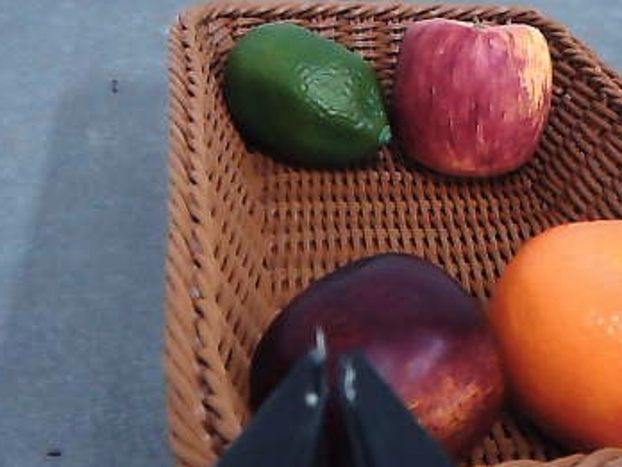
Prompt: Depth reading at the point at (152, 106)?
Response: roughly 44.1 cm

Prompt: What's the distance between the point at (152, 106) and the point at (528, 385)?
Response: roughly 28.1 cm

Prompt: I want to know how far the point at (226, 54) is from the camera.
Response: roughly 39.1 cm

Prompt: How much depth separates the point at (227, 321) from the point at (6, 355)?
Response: roughly 5.1 cm

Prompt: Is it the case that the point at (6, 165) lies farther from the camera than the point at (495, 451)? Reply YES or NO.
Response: YES

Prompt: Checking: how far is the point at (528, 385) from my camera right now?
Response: roughly 23.0 cm

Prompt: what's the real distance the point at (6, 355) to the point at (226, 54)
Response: roughly 17.5 cm

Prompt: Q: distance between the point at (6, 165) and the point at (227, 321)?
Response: roughly 19.7 cm

